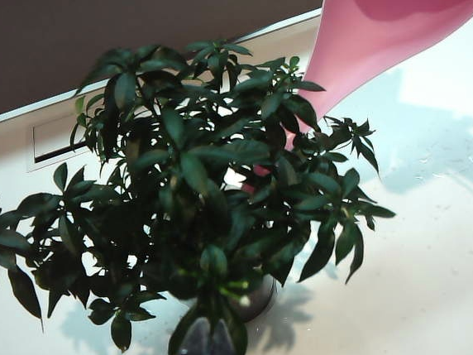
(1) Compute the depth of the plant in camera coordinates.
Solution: 0.169m
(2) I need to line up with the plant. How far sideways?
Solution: Left 0.022m
